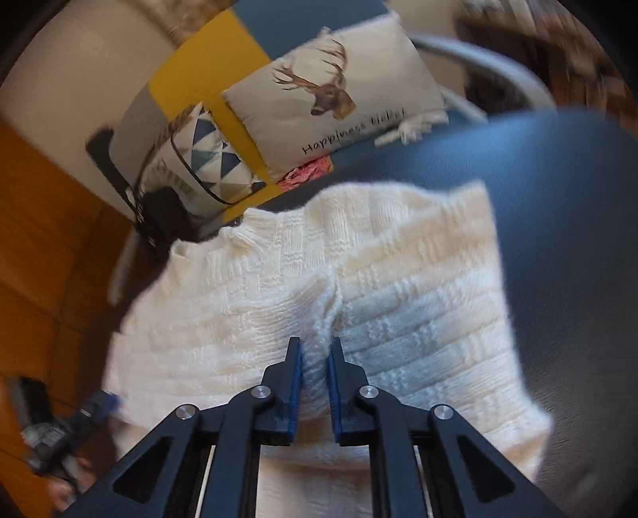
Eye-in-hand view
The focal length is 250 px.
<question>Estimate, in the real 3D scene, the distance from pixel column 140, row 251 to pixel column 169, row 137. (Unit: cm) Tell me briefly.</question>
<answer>They're about 46.4 cm apart.</answer>
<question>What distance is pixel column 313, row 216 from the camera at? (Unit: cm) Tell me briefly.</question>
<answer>I'd estimate 19.9 cm.</answer>
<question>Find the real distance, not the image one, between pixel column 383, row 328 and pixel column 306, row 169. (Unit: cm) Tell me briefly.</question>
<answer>Estimated: 56.4 cm.</answer>
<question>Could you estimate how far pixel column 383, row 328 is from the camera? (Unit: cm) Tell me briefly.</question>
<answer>Estimated at 12.4 cm.</answer>
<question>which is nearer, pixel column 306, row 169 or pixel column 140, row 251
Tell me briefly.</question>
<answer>It's pixel column 306, row 169.</answer>
